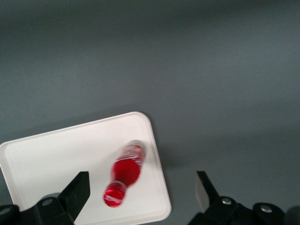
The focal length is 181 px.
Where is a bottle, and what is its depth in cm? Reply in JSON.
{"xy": [126, 172], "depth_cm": 27.0}
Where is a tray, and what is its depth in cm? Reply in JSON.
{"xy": [56, 160], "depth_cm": 42.2}
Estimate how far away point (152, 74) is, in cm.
38.8
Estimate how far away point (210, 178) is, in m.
0.411
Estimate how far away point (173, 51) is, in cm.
38.0
